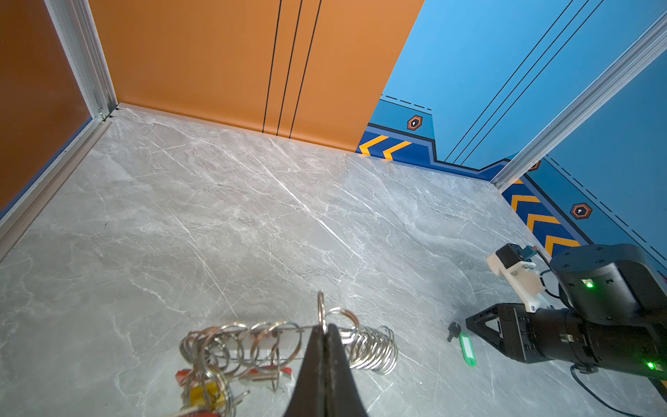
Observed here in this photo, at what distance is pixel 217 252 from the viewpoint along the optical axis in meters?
0.365

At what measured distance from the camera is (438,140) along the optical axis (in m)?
0.728

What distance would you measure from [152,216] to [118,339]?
167 millimetres

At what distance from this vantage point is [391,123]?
66.3 centimetres

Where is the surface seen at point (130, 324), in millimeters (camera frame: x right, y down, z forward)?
(-232, 134, 278)

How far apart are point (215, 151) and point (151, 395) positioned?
15.51 inches

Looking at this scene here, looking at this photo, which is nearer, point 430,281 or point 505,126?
point 430,281

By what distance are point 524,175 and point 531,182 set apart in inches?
1.44

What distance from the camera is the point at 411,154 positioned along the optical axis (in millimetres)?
752

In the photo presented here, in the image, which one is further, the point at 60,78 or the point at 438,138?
the point at 438,138

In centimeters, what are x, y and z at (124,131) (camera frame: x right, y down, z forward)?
(-39.2, -13.3, 45.6)

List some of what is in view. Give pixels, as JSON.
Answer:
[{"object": "yellow tag", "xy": [198, 393]}, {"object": "red tag", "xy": [268, 372]}, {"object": "keyring", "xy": [372, 352]}]

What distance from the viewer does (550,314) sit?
0.995 feet

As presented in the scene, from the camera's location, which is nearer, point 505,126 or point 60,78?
point 60,78

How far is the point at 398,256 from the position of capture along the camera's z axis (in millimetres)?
479

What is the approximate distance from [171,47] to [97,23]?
0.120m

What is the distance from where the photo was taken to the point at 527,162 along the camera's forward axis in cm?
79.6

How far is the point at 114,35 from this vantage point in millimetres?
448
